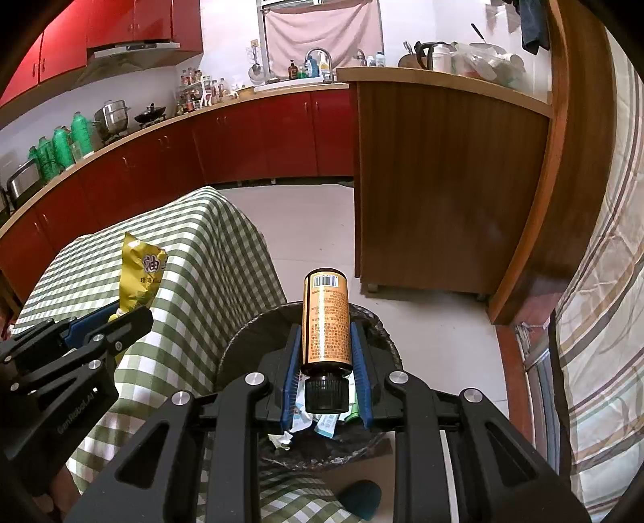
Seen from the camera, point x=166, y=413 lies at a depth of 0.056 metres.
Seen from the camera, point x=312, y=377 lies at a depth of 0.100 metres.
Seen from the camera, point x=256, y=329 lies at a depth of 0.322 metres.
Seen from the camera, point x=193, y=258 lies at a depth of 0.284 metres.
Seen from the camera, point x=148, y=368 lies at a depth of 0.155 metres.
